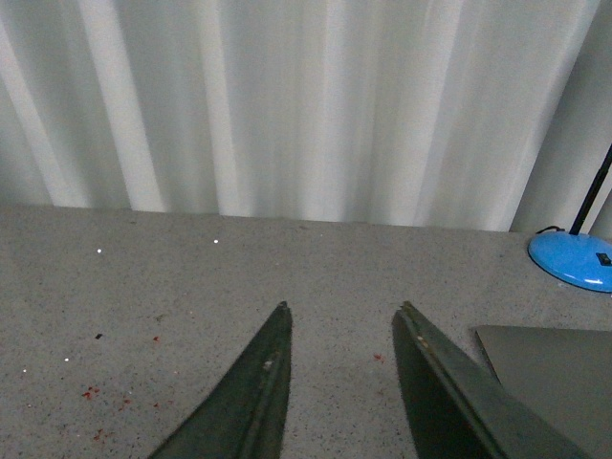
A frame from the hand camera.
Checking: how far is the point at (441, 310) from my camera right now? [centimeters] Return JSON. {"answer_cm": 47.4}
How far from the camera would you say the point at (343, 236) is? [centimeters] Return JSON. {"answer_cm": 61.9}
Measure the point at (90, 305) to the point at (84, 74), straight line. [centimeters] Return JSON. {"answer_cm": 34.4}
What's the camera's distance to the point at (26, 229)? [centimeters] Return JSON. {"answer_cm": 59.2}
